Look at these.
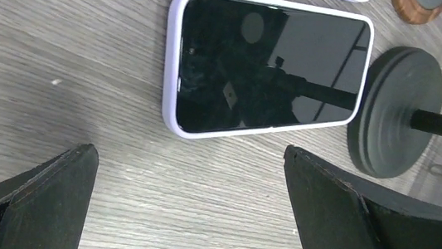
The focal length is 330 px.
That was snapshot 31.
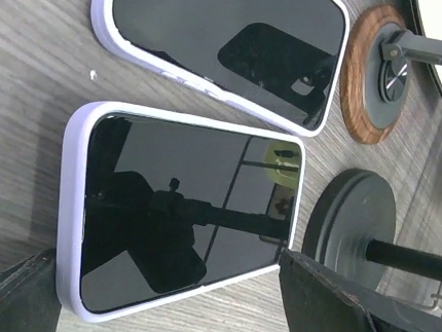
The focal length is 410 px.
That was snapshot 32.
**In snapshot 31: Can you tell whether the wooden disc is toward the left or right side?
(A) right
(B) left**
(A)

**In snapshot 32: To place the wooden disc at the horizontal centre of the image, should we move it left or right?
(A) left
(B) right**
(A)

